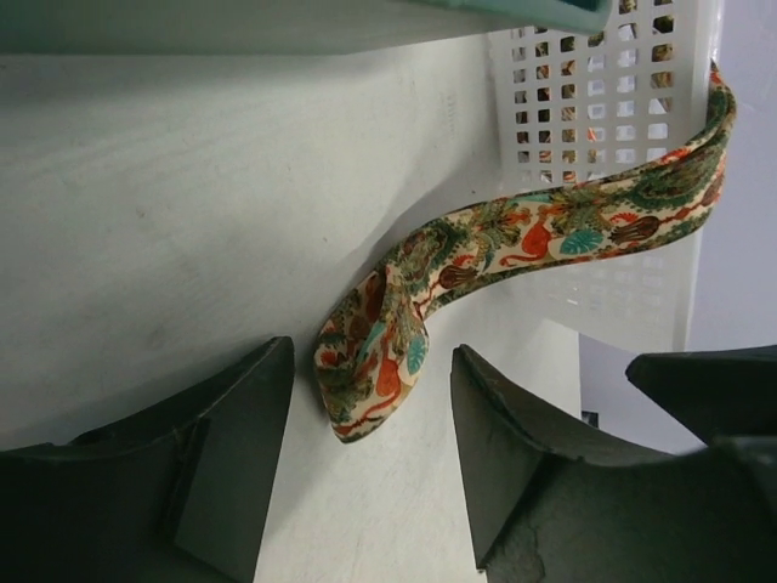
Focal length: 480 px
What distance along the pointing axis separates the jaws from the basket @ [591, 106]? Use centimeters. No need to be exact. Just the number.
15

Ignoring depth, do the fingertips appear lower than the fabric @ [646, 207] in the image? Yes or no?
yes

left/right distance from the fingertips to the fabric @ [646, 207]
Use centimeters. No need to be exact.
right 11

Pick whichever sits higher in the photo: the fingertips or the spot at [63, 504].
the fingertips

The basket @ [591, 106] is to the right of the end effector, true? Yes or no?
yes

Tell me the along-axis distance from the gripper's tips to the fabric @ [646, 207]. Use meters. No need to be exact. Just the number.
0.07

